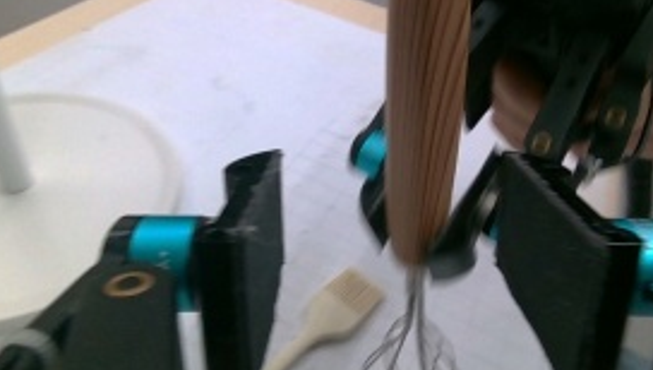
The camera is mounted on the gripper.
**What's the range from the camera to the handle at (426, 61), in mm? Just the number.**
111

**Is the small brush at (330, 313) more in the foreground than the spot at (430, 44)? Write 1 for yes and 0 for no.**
0

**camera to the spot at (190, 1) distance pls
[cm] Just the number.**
57.6

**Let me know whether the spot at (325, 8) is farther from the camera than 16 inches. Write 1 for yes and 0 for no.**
1

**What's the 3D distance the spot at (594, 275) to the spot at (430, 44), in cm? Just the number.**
5.9

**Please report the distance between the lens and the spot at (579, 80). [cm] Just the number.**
15.7

